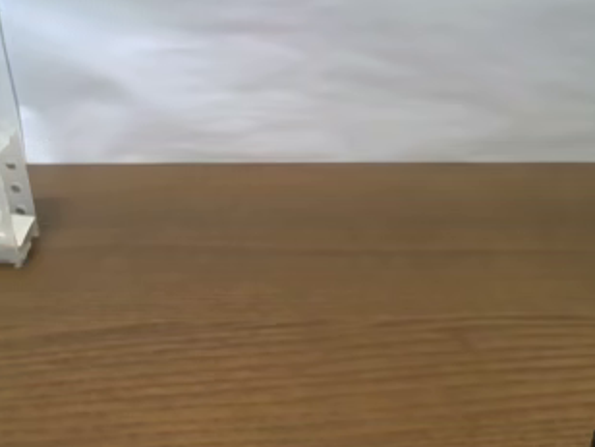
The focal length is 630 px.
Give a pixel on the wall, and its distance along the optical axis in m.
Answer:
(431, 35), 0.598 m

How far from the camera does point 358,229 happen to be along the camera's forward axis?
1.717 feet

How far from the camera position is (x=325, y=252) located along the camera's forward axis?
0.490 m

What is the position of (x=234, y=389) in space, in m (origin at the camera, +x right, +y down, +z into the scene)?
(-0.036, 0.095, 0.351)

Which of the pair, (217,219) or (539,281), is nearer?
(539,281)

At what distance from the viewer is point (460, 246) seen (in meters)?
0.504

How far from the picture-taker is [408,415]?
13.44 inches

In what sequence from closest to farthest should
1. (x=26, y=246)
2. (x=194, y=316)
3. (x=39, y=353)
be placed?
(x=39, y=353) → (x=194, y=316) → (x=26, y=246)

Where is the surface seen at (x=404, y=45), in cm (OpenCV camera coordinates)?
(9.8, -16.3, 59.9)

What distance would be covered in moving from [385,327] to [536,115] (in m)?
0.342

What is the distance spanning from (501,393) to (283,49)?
1.210 ft

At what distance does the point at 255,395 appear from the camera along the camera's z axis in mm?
349

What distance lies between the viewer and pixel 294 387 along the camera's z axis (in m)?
0.356

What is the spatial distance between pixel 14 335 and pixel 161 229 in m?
0.157

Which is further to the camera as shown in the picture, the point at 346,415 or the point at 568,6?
the point at 568,6

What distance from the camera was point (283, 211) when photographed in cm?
54.5

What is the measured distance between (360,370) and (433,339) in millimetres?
59

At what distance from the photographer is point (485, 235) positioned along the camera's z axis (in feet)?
1.723
